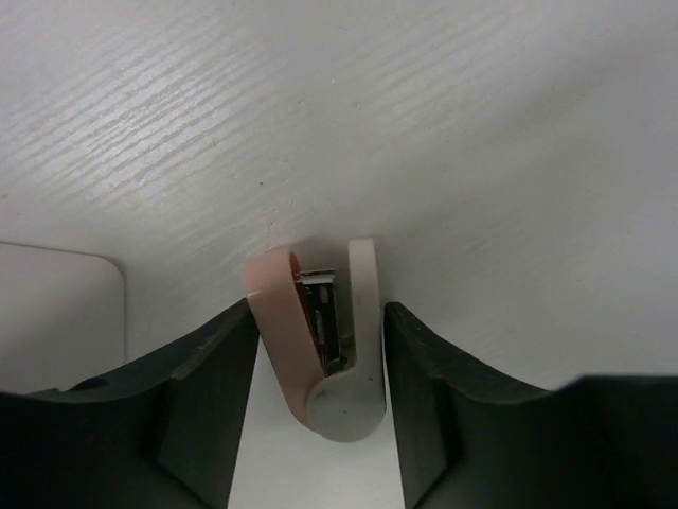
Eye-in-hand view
Work out how far the surface at (625, 241) is from the camera's viewpoint. Report lengths in cm.

Estimated at 14.2 cm.

In this image, is the surface at (259, 278) over 30 cm away from the camera? Yes or no?

No

If you measured straight from the surface at (322, 347) to the surface at (625, 241) with a ruler, what would you get, in cm?

The distance is about 11.1 cm.

How far is the surface at (259, 278) located from the surface at (564, 244), in cm?

About 10.4 cm apart.

Where along the depth axis is the surface at (564, 244), counting from the camera, in cm?

I'd say 14.2 cm.

What is the direct line distance between the surface at (484, 209) and the surface at (427, 98), in cm?

It comes to 4.1 cm.

Please compare the surface at (427, 98) and the surface at (463, 318) and say which is nearer to the camera.

It looks like the surface at (427, 98) is nearer.

Report the depth value at the surface at (322, 347). Report lengths in cm.

Estimated at 13.5 cm.

